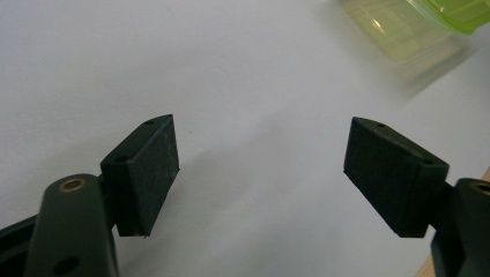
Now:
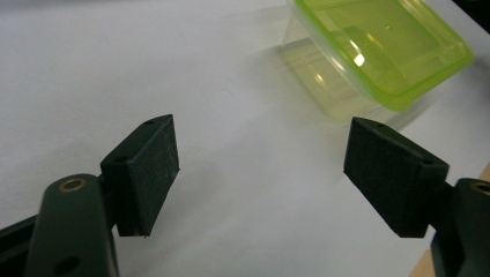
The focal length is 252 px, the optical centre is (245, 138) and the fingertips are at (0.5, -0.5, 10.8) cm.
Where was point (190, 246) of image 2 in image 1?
[192, 241]
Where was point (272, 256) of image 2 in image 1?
[276, 249]
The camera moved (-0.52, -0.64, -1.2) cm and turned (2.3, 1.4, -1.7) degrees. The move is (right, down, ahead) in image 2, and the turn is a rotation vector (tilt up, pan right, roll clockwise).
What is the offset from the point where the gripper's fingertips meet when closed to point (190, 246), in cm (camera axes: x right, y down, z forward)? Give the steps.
Same point in image 1: (192, 241)
Lens distortion: small
With the camera's turn undone = (192, 241) rotated by (-2.3, -1.4, 1.7) degrees = (181, 252)
Disparity in x = 181 - 190 = -9 px, too small to triangulate
Depth by eye ~ 12.1 cm
Right of the camera = (x - centre x) * depth / focal length = (190 - 245) * 12.1 / 252 = -2.6 cm
Down from the camera = (y - centre y) * depth / focal length = (246 - 138) * 12.1 / 252 = 5.2 cm
Offset = (right, down, depth) - fingertips = (-2.6, 5.2, 12.1) - (0.5, -0.5, 10.8) = (-3.1, 5.7, 1.3) cm
Between the fingers? no
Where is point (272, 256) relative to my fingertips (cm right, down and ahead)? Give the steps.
Same point in image 1: (276, 249)
Lens distortion: small
With the camera's turn undone = (276, 249) rotated by (-2.3, -1.4, 1.7) degrees = (267, 262)
Disparity in y = 262 - 256 = 6 px, too small to triangulate
Depth by eye ~ 13.2 cm
Right of the camera = (x - centre x) * depth / focal length = (272 - 245) * 13.2 / 252 = 1.4 cm
Down from the camera = (y - centre y) * depth / focal length = (256 - 138) * 13.2 / 252 = 6.2 cm
Offset = (right, down, depth) - fingertips = (1.4, 6.2, 13.2) - (0.5, -0.5, 10.8) = (0.9, 6.7, 2.4) cm
Between the fingers? no
